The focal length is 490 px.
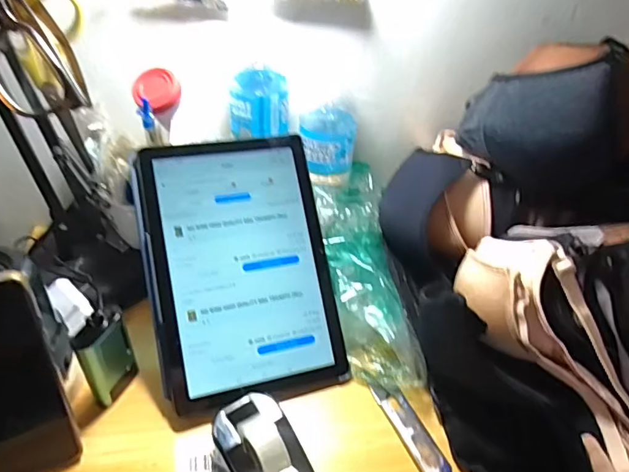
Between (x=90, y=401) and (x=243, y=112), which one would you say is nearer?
(x=90, y=401)

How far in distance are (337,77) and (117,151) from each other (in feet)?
0.798

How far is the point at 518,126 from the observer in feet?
1.396

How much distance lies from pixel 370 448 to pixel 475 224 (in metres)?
0.243

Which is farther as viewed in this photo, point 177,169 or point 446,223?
point 446,223

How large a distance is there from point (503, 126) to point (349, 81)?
176mm

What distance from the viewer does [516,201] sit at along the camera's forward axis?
50.1 cm

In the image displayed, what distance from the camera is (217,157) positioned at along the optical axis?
457 mm

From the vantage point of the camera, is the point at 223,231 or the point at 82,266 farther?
the point at 82,266

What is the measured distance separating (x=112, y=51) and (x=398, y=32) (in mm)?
284

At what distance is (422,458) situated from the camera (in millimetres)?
395

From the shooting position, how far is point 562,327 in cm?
39.2

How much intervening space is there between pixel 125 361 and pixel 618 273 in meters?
0.418

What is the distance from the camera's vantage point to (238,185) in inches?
17.93

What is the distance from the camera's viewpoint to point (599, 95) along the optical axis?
1.314 feet

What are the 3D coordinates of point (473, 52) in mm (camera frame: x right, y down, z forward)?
(172, -198, 527)

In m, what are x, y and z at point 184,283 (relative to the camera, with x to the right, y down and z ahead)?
(-0.113, 0.041, 0.423)

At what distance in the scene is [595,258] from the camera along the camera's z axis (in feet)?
1.283

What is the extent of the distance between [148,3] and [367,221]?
300mm

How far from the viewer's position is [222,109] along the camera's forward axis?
513mm

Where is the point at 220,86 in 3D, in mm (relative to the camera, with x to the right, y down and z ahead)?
(-97, -154, 504)
